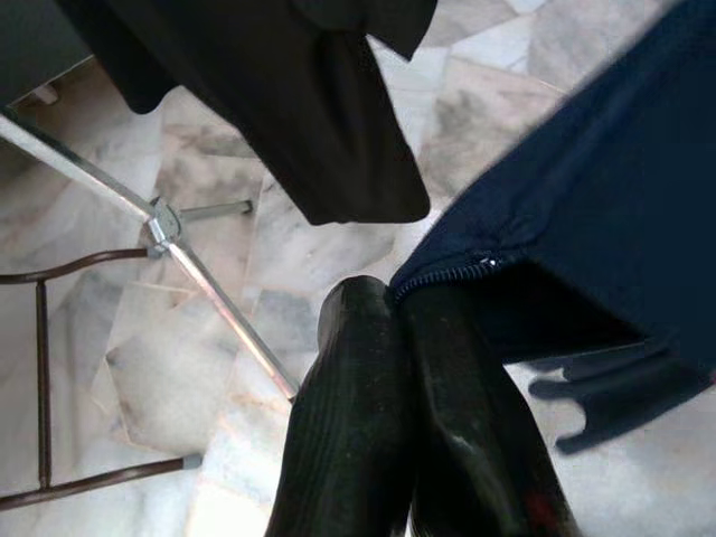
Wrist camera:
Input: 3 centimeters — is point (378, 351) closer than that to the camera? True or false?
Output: False.
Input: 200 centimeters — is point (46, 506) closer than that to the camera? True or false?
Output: True.
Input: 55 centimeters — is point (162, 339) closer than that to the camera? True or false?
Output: False.
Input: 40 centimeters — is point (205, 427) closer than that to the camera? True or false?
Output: False.
